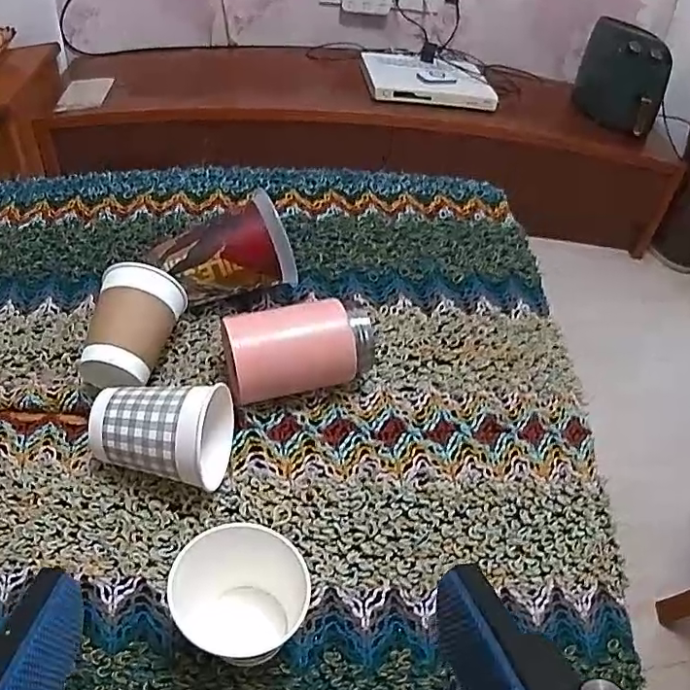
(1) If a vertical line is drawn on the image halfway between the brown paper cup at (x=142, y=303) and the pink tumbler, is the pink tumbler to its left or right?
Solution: right
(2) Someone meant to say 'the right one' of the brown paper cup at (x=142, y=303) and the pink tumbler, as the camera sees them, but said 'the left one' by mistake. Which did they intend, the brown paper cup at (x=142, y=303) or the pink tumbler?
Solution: the pink tumbler
